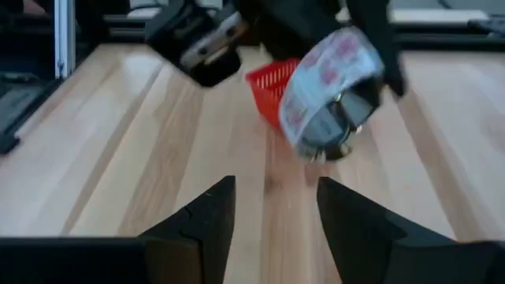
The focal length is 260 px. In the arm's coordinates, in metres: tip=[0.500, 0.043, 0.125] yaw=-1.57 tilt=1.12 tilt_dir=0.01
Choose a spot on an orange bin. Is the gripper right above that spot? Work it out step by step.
Orange bin: at (267, 79)
Going straight down, the gripper lands at: (269, 281)
Error right in the image ~ 0.006 m
Error up in the image ~ 0.220 m
Image right, in the arm's axes = (cos(yaw), sin(yaw)) = (cos(-1.57), sin(-1.57)) = (0.001, -1.000)
Image up, in the arm's axes = (-sin(yaw), cos(yaw)) = (1.000, 0.001)
Move = error right * image right + error up * image up = 0.006 * (0.001, -1.000) + 0.220 * (1.000, 0.001) = (0.220, -0.006) m
New position = tip + move = (0.500, 0.043) + (0.220, -0.006) = (0.720, 0.037) m
Length of the move = sqrt(0.220**2 + (-0.006)**2) = 0.220 m
Lined up (within 0.02 m)? 0.220 >= 0.02, so no
